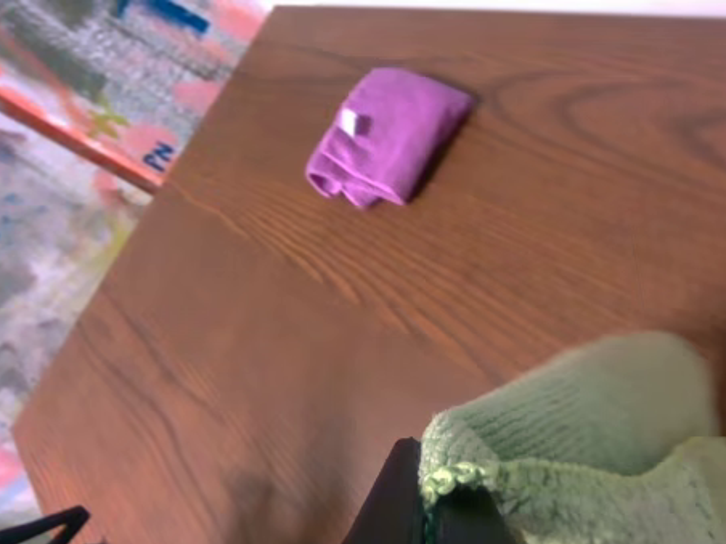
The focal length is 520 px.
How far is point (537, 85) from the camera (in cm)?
49.2
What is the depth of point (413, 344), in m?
0.460
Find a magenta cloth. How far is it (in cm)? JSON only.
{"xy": [405, 113], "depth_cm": 51.6}
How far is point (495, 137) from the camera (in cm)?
49.6
